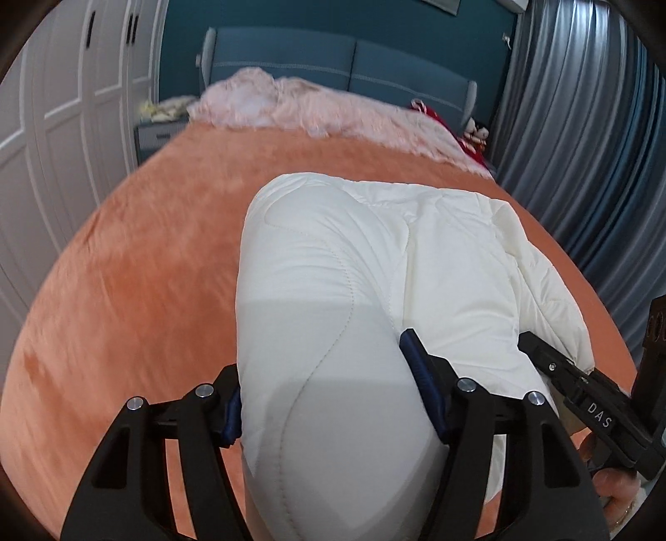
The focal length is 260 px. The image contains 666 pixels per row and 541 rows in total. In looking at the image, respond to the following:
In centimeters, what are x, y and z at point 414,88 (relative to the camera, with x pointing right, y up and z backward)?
(57.2, 126.9, -139.8)

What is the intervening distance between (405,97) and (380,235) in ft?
5.889

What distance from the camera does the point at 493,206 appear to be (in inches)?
8.44

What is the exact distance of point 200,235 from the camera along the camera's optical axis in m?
0.458

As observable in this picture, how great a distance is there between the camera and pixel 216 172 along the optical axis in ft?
2.159

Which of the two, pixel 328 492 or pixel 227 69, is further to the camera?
pixel 227 69

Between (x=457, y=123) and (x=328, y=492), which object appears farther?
(x=457, y=123)

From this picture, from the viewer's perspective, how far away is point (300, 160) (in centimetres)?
82.4

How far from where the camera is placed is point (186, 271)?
1.271 ft

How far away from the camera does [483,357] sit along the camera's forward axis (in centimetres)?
11.1

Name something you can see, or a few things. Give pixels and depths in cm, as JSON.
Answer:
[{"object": "thick cream quilted garment", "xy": [375, 266], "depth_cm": 13.3}, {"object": "blue headboard", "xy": [341, 58], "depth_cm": 124.6}, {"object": "pink fluffy blanket", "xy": [316, 108], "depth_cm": 110.3}, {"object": "orange bed cover", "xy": [137, 291], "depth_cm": 32.9}, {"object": "bedside table", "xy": [154, 133], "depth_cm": 120.2}]

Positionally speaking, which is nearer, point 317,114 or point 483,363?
point 483,363

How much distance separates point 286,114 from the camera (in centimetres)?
105.5

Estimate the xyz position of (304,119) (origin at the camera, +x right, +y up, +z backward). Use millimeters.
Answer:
(-133, 723, -1072)

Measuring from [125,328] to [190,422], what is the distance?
1.139 ft

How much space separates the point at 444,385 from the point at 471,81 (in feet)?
7.455

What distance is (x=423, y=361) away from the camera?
0.090 metres

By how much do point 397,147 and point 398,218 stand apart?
1.241 m
